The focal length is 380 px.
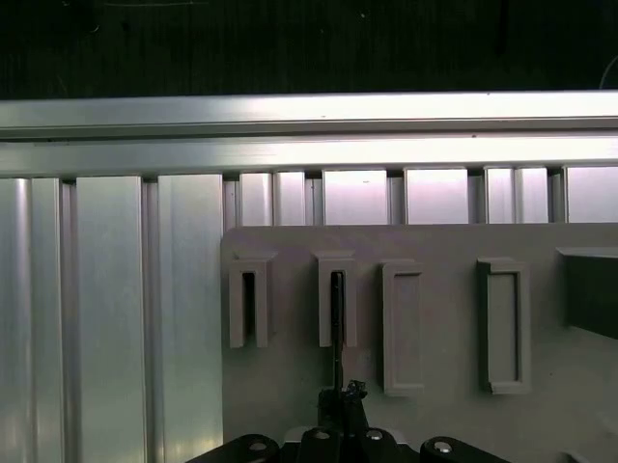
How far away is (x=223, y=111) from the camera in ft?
0.59

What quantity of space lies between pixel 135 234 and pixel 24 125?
72mm

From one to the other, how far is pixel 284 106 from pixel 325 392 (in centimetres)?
13.0

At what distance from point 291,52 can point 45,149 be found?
914mm

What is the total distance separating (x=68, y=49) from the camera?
980mm

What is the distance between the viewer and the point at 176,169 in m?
0.18

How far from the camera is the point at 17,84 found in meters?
0.99

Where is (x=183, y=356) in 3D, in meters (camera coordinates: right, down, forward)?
(-0.059, 0.057, 0.181)

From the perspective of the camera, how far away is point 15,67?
0.98m

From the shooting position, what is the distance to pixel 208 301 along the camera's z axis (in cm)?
18.1

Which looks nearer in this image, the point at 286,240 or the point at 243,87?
the point at 286,240

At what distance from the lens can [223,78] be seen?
0.98 meters

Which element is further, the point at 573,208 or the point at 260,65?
the point at 260,65

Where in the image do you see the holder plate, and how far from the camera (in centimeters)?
[444, 241], 17.9 centimeters

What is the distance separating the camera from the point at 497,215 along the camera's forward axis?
0.18 m

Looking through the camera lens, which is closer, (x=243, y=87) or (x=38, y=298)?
(x=38, y=298)

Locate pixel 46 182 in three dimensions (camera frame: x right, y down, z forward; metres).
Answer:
(-0.124, -0.026, 0.180)
